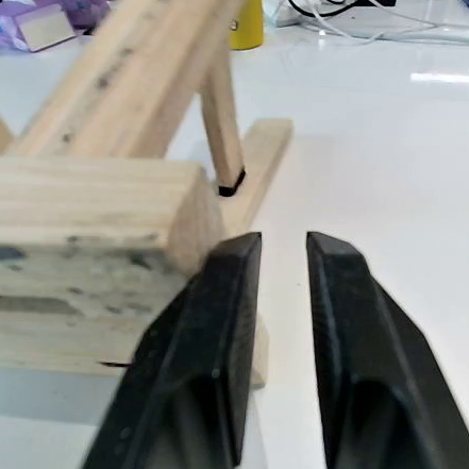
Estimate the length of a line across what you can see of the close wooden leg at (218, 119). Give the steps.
True size ≈ 2.2 cm
Edge pixels: (204, 121), (235, 117)
Size in pixels = √((235 − 204)² + (121 − 117)²) = 31 px
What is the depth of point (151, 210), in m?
0.07
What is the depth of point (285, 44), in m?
0.51
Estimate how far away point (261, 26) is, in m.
0.49
